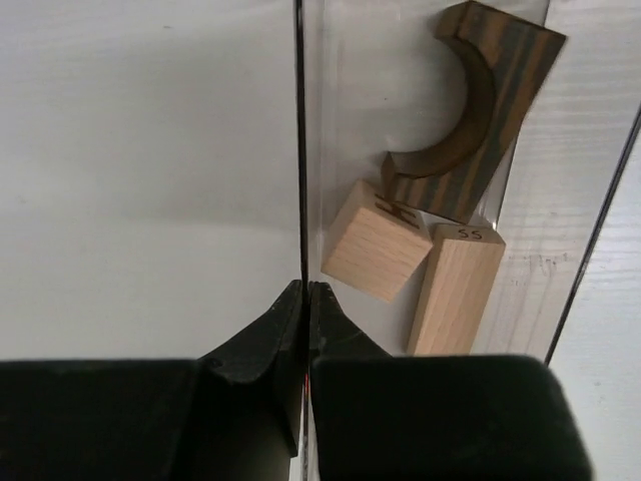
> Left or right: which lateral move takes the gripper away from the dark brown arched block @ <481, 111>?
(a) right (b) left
(b) left
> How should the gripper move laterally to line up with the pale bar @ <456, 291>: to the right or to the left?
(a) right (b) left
(a) right
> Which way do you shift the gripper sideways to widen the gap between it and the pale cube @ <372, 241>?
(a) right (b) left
(b) left
